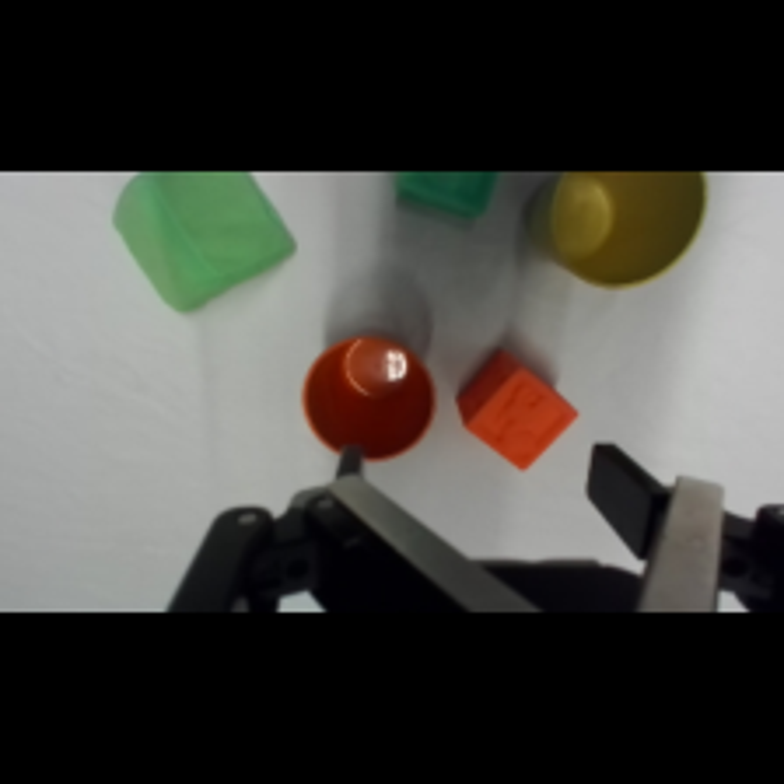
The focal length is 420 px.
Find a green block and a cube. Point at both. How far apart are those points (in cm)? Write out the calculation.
Green block: pixel (201, 232), depth ≈ 26.5 cm
Cube: pixel (516, 407), depth ≈ 28.6 cm
Offset across the image ≈ 23.1 cm
Depth offset = 28.6 - 26.5 = 2.1 cm
Total distance = √(offset across the image² + depth offset²) = √(23.1² + 2.1²) = 23.2 cm
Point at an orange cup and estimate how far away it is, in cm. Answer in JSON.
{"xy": [369, 397], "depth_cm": 33.5}
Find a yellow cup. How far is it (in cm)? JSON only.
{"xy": [624, 225], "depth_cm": 28.0}
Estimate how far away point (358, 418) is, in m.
0.309
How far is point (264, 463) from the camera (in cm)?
35.9
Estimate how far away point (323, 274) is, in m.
0.310
